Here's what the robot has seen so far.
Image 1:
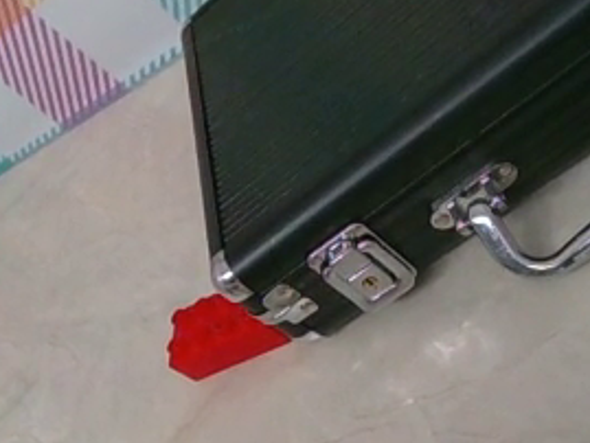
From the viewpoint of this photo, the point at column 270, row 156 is three hundred fifty millimetres away.
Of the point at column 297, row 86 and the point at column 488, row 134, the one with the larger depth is the point at column 297, row 86.
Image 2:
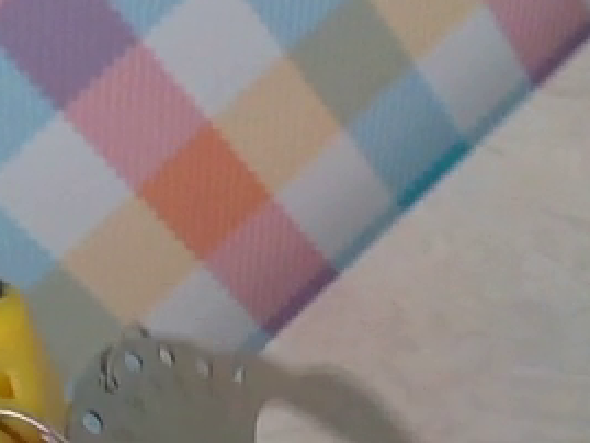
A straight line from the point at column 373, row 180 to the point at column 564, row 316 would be three hundred six millimetres long.
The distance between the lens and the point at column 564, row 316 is five hundred thirty-four millimetres.
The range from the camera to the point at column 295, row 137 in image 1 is three hundred forty-six millimetres.
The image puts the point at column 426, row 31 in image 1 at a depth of three hundred twenty-one millimetres.
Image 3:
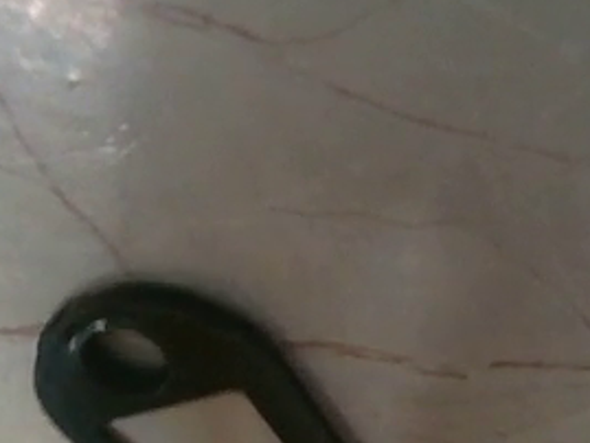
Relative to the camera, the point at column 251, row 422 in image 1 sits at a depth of three hundred seventy-nine millimetres.
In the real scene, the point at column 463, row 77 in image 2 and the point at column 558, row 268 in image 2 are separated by two hundred ninety-five millimetres, point to point.
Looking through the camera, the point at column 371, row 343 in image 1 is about three hundred fifty-three millimetres away.
